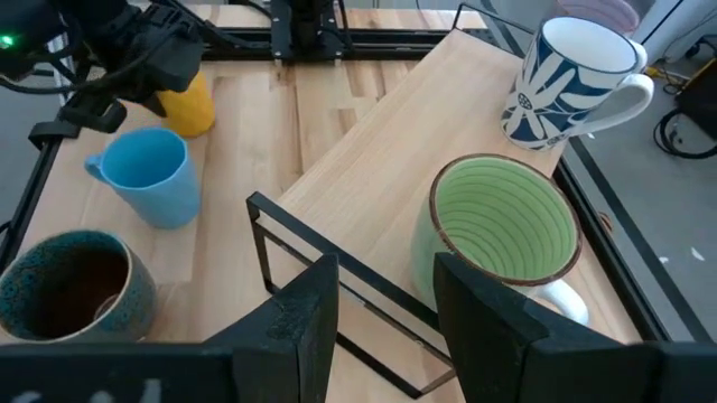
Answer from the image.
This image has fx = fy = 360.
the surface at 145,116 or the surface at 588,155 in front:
The surface at 145,116.
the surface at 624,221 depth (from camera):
1.706 m.
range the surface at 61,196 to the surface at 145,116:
0.163 m.
